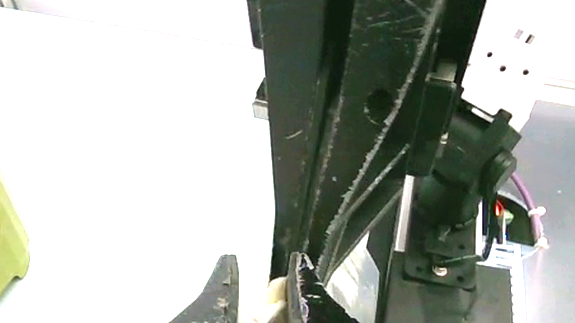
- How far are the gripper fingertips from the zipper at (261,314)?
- 14 millimetres
